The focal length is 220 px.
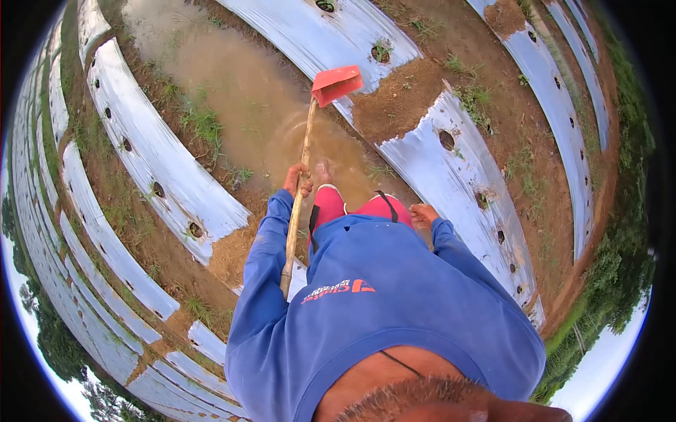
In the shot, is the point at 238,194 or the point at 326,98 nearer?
the point at 326,98

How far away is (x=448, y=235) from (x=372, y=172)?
0.774 metres

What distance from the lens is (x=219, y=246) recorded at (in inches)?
46.19

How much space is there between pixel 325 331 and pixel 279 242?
300 mm

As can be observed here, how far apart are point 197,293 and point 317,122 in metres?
1.751

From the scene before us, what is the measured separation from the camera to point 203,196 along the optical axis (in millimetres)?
1125

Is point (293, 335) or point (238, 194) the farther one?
point (238, 194)

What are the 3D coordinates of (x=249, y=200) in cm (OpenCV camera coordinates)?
(-49.7, -2.3, 126.5)

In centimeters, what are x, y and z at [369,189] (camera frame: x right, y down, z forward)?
(23.4, -9.2, 130.0)

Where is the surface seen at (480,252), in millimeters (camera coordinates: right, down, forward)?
(1056, 336, 1229)

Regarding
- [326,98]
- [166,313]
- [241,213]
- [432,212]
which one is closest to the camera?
[432,212]

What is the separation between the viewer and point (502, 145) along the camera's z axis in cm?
116.5

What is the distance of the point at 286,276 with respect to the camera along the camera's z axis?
0.451 m

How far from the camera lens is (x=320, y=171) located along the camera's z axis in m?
1.227

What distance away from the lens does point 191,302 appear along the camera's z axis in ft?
5.009

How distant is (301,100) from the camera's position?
113.1cm

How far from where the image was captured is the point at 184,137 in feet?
3.624

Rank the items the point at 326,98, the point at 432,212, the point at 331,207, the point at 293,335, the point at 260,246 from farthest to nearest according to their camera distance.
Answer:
the point at 326,98, the point at 331,207, the point at 432,212, the point at 260,246, the point at 293,335

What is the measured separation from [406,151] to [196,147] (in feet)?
4.169

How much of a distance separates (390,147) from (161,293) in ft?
7.148

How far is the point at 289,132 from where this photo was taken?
1164 mm

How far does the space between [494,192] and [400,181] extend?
0.655 metres

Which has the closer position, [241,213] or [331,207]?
[331,207]
